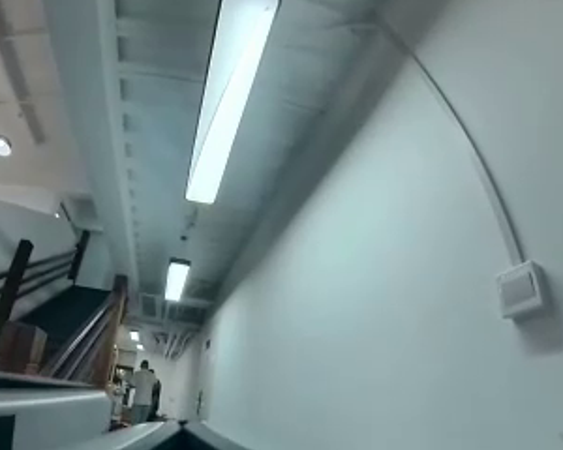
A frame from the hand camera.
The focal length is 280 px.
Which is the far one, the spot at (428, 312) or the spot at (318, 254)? the spot at (318, 254)
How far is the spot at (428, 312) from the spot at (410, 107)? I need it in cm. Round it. approximately 64 cm
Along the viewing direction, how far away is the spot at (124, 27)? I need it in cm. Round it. approximately 111 cm
